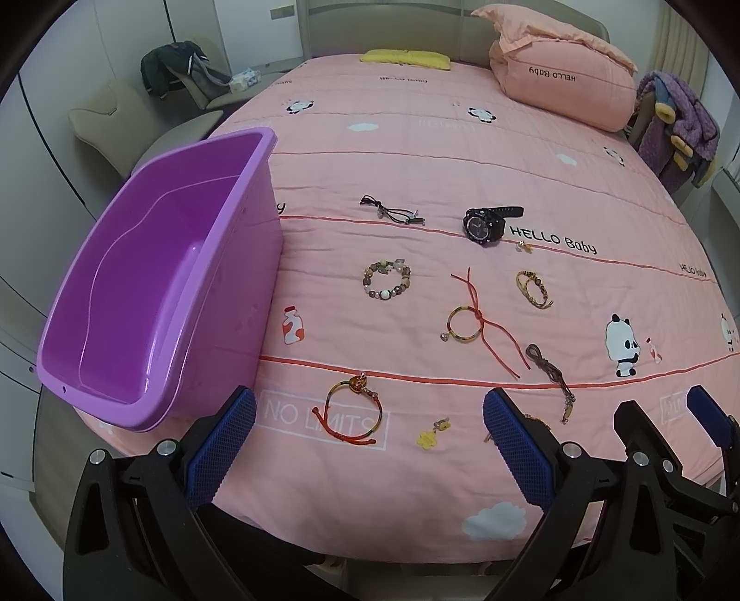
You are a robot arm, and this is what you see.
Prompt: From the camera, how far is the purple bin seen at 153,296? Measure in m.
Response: 0.354

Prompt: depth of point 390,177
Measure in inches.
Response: 20.1

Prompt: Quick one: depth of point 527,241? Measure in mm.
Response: 421

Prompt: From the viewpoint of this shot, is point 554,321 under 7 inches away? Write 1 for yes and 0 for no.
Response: 0

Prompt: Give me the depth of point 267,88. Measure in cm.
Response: 91.2

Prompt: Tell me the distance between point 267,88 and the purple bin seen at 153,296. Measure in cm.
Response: 111.3

